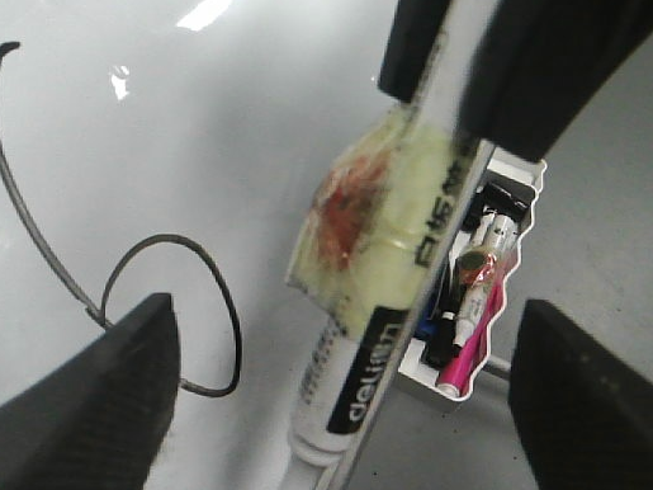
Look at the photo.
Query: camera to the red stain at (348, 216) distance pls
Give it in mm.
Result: 110
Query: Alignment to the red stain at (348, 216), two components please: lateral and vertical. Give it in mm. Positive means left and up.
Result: 0, 24
